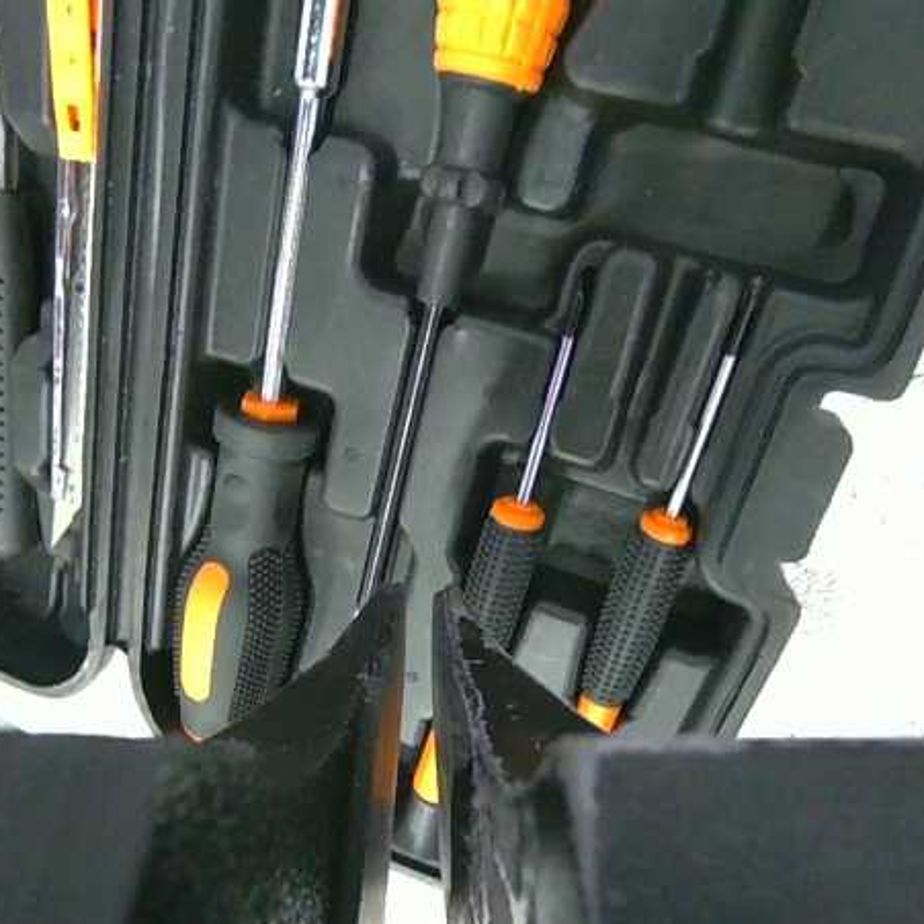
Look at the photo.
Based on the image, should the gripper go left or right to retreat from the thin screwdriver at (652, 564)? Left.
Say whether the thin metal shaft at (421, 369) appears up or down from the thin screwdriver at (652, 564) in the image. Up.
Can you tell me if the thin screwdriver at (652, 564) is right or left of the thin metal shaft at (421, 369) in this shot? Right.
